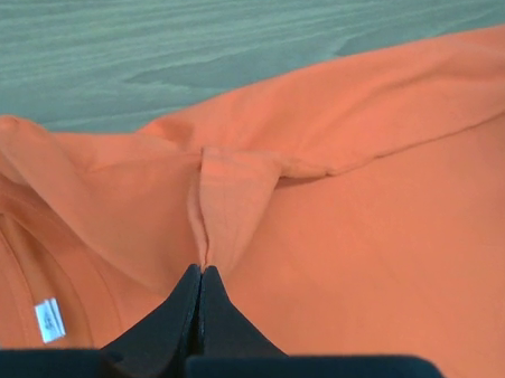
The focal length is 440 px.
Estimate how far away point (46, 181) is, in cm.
27.2
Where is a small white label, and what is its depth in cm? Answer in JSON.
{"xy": [46, 311], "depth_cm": 29.0}
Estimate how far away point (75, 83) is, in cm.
33.6
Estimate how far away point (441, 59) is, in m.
0.40
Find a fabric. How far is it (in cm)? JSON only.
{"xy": [377, 199], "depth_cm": 36.7}
